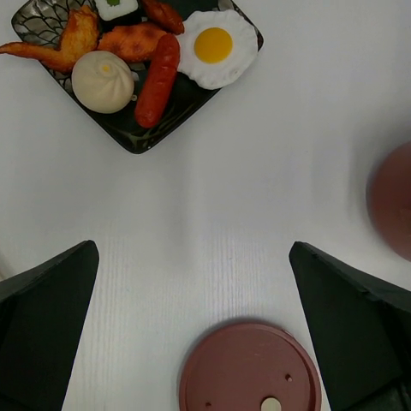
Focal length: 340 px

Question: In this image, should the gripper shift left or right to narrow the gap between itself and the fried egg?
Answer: right

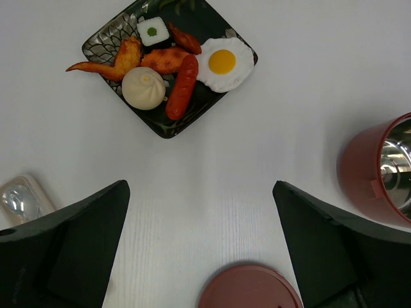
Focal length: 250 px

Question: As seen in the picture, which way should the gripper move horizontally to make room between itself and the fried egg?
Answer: left

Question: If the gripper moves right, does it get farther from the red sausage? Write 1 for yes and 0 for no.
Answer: 1

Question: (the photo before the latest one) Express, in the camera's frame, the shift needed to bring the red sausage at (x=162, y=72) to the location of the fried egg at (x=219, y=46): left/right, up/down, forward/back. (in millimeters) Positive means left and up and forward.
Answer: -57, +33, +15

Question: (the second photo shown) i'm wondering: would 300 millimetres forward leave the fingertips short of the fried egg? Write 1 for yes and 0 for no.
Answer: 0

